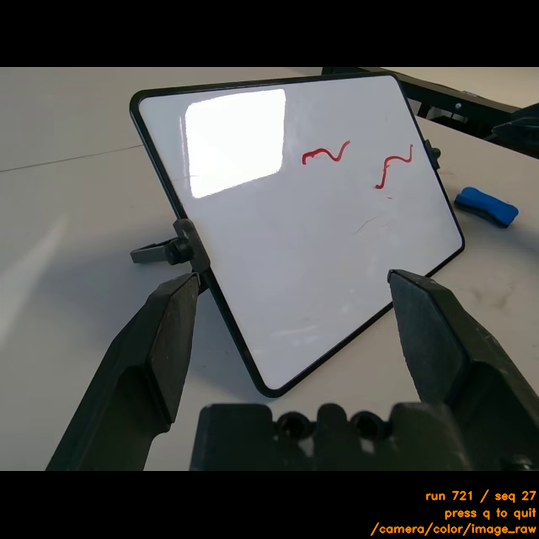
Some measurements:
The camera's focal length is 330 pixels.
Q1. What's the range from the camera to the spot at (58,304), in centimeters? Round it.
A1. 14 centimetres

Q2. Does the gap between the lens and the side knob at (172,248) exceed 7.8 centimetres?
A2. yes

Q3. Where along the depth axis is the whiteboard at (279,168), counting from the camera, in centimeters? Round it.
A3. 14 centimetres

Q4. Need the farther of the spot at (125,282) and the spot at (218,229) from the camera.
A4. the spot at (125,282)

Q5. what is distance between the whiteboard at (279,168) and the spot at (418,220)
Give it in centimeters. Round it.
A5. 9 centimetres

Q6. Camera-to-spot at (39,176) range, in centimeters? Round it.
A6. 22 centimetres

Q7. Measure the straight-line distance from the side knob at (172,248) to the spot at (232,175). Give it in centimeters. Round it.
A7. 4 centimetres

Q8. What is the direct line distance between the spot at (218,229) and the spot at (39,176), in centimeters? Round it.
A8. 18 centimetres

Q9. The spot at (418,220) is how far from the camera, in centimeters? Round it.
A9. 18 centimetres

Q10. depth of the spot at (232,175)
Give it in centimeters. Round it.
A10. 12 centimetres

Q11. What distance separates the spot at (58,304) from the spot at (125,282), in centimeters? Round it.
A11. 3 centimetres

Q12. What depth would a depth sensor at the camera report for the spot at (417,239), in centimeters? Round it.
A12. 18 centimetres

